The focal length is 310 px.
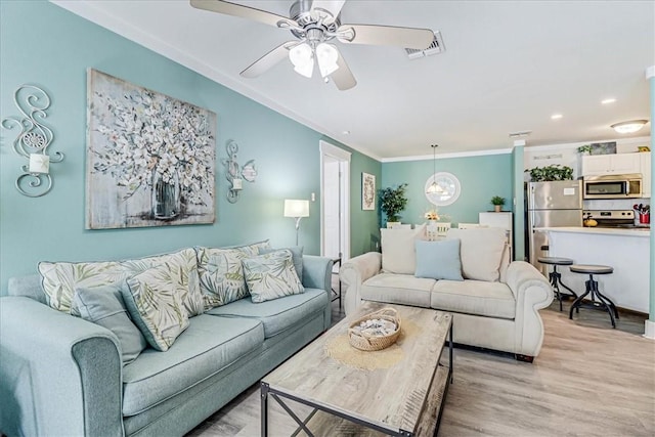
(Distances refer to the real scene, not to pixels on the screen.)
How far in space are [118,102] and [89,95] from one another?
0.54ft

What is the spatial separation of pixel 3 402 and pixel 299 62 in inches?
90.3

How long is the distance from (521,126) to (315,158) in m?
3.15

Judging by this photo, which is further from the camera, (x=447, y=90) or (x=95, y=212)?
(x=447, y=90)

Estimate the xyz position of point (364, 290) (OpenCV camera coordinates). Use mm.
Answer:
(361, 693, 2975)

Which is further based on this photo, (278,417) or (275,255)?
(275,255)

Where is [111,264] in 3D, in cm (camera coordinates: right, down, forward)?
(-131, 28, 186)

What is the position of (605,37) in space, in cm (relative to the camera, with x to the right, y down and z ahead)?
(211, -137, 233)

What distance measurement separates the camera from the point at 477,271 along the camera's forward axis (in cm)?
301

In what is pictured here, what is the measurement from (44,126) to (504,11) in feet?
9.56

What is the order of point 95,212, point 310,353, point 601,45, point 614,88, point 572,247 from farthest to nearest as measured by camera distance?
point 572,247 → point 614,88 → point 601,45 → point 95,212 → point 310,353

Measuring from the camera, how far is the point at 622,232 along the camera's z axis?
11.3 feet

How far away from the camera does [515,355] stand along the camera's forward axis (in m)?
2.52

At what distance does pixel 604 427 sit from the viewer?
170cm

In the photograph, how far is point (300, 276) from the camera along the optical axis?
2.98 metres

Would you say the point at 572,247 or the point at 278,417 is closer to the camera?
the point at 278,417

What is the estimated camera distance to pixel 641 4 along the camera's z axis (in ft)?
6.40

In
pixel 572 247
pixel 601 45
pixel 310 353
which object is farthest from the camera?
pixel 572 247

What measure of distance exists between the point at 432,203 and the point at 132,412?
22.1 feet

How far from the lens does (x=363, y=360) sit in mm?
1464

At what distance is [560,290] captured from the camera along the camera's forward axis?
414cm

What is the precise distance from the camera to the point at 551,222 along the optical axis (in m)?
5.40

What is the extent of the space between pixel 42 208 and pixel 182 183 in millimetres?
912
